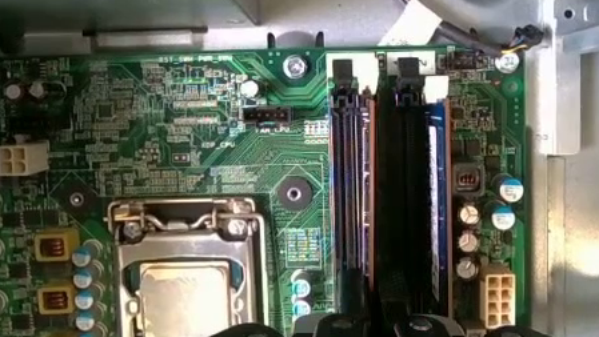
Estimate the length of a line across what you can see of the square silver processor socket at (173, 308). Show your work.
Physical span ≈ 3.1 cm
Opposite edges: (140, 310), (230, 305)
Span in pixels = √((230 − 140)² + (310 − 305)²) = 90 px
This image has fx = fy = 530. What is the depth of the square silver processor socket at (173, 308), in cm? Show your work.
Distance = focal length × physical span / span in pixels = 530 × 3.1 / 90 = 18.3 cm
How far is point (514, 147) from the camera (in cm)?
18.2
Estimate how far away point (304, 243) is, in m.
0.182
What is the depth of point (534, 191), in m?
0.193
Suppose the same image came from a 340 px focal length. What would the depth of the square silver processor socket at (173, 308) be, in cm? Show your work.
Distance = focal length × physical span / span in pixels = 340 × 3.1 / 90 = 11.7 cm
